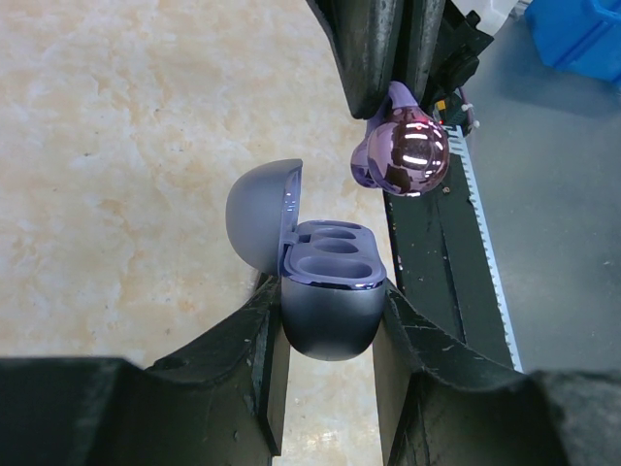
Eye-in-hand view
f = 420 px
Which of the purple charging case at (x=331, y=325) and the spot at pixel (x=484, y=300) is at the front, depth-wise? purple charging case at (x=331, y=325)
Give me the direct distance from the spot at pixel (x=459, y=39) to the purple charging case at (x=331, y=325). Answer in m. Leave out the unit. 0.401
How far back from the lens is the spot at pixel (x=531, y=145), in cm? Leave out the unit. 59.0
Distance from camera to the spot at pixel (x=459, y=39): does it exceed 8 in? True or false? True
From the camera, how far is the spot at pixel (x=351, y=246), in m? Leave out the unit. 0.111
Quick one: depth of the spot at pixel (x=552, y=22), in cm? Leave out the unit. 66.4
